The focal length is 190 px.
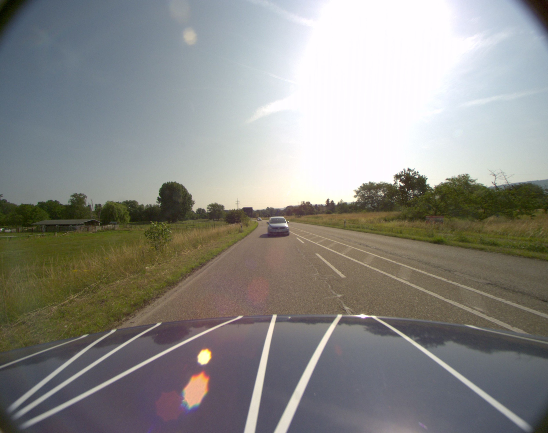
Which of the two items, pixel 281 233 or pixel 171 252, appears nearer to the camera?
pixel 171 252

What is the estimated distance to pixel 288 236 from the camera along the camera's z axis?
15.5 m

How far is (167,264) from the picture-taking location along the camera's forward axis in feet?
25.2

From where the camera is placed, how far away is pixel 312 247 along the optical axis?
32.9 feet

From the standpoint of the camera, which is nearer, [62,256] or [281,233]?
[281,233]

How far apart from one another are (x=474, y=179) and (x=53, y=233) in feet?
330

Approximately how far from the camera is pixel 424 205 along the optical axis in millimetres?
21193

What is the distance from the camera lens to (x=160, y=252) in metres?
8.14

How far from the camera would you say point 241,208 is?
3721 cm

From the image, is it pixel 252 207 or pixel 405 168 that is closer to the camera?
pixel 405 168

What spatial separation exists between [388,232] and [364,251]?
31.4 feet

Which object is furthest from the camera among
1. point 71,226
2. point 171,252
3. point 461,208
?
point 71,226

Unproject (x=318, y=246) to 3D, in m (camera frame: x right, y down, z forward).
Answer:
(2.25, 1.46, 10.02)

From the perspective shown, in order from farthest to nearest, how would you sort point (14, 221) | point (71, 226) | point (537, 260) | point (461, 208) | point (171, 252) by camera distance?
point (14, 221) > point (71, 226) > point (461, 208) > point (171, 252) > point (537, 260)

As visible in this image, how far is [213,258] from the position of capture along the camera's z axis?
26.2 feet

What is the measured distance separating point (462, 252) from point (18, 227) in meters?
110

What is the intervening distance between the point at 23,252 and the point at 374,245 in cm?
3672

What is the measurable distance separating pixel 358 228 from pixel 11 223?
12659cm

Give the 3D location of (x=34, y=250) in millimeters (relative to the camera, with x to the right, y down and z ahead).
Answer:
(-30239, 3940, 24146)

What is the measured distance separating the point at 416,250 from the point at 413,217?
29.0m

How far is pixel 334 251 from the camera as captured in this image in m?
8.71

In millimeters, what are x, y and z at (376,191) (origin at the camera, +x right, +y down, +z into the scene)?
(42039, -11206, 79503)

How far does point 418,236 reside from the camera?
1266cm
